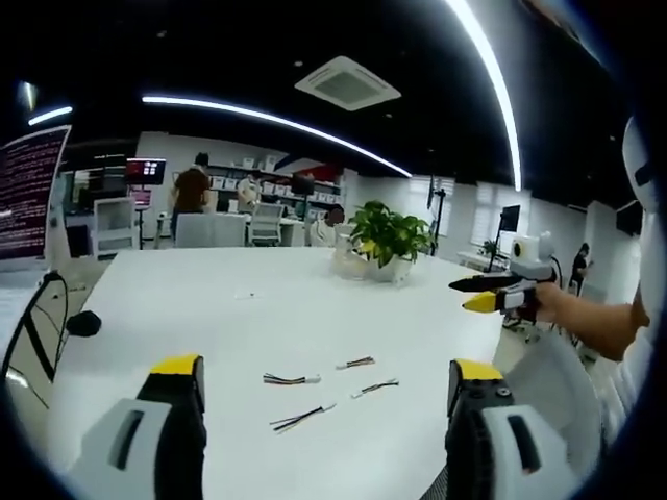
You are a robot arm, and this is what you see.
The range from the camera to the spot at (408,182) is 552.0 cm.
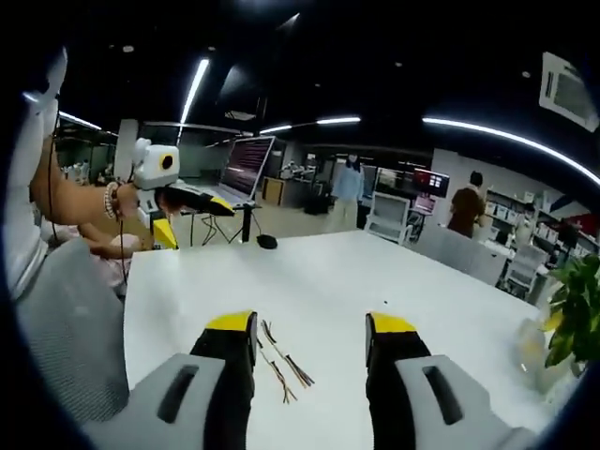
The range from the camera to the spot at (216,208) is 29.7 cm.
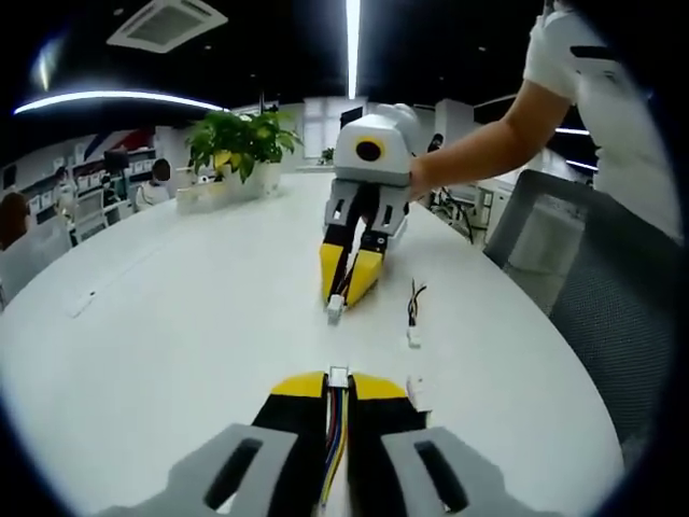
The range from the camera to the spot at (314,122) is 451.4 cm.
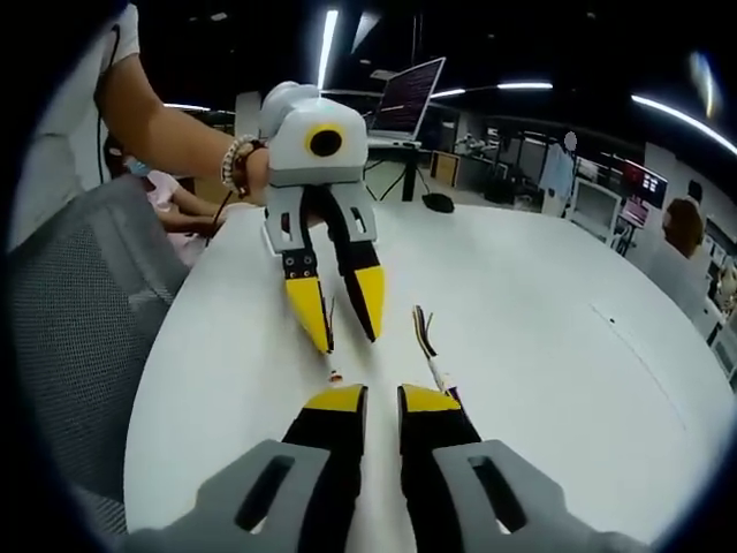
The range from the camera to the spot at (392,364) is 18.7 cm.
